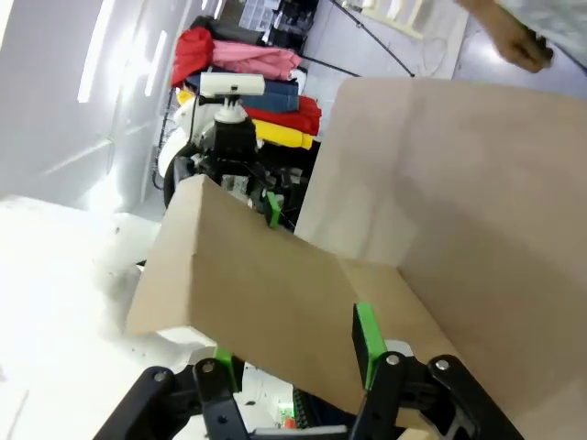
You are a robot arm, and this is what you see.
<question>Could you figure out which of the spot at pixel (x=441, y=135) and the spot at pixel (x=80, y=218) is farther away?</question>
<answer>the spot at pixel (x=80, y=218)</answer>
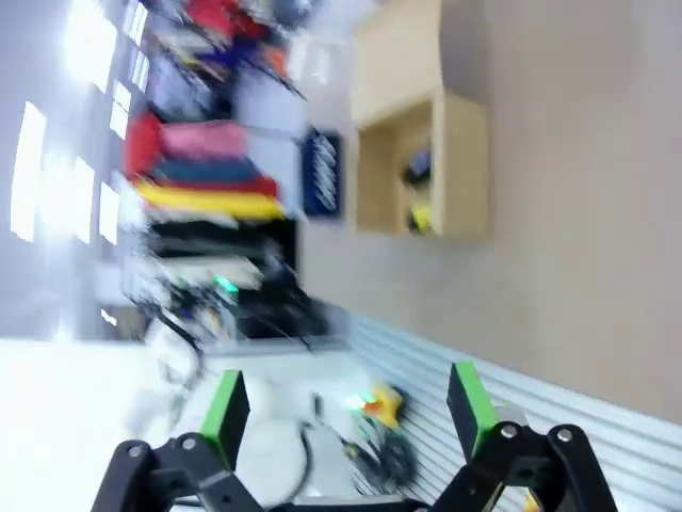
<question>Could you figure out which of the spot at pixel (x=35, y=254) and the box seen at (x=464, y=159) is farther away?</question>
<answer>the spot at pixel (x=35, y=254)</answer>
